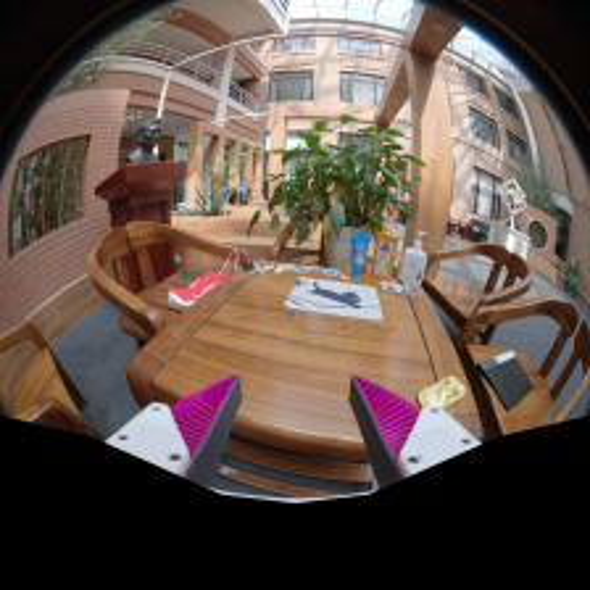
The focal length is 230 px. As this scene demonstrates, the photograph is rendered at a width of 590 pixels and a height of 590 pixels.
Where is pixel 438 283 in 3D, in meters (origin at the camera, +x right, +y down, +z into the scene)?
(0.893, -0.070, 1.238)

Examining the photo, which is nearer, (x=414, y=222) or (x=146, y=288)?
(x=146, y=288)

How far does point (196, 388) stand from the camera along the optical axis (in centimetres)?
34.1

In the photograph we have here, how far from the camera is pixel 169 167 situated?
1334mm

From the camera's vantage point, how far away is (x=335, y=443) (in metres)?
0.269

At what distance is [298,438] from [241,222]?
2.515 m

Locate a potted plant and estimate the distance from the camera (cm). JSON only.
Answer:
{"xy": [343, 180], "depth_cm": 108.4}

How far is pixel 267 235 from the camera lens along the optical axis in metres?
2.434

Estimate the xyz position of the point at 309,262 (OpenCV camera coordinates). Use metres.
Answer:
(0.091, -0.208, 1.478)

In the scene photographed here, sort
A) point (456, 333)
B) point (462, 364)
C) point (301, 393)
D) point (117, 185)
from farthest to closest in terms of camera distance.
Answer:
point (456, 333) > point (117, 185) > point (462, 364) > point (301, 393)

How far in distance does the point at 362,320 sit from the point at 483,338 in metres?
1.361

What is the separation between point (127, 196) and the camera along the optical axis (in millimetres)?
1139

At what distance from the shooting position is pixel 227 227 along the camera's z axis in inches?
100.16

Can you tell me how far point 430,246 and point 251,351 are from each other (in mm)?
1784

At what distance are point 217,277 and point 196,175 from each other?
511.1 centimetres

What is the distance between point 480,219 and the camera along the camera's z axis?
5.214m

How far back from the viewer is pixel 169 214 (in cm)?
161.0

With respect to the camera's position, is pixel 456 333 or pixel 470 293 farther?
pixel 456 333
